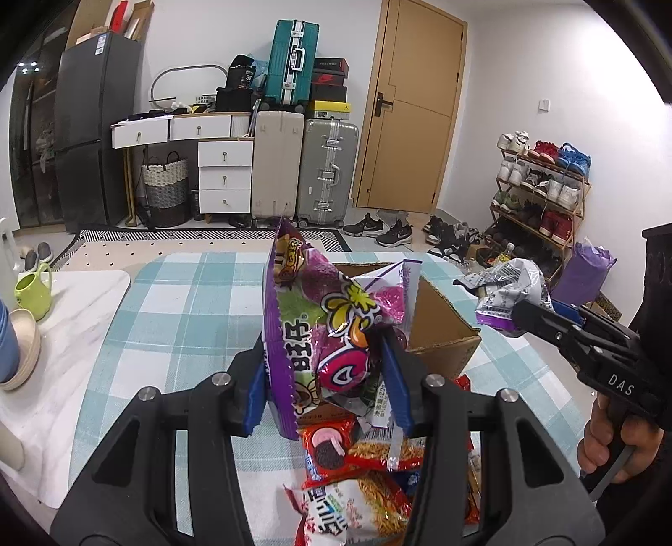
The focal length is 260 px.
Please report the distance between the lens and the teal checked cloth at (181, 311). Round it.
44cm
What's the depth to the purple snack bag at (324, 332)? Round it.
11cm
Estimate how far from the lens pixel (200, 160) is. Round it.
173cm
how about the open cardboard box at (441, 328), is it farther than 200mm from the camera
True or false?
True
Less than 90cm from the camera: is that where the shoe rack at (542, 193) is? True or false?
False
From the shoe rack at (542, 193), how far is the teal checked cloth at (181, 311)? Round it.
234cm
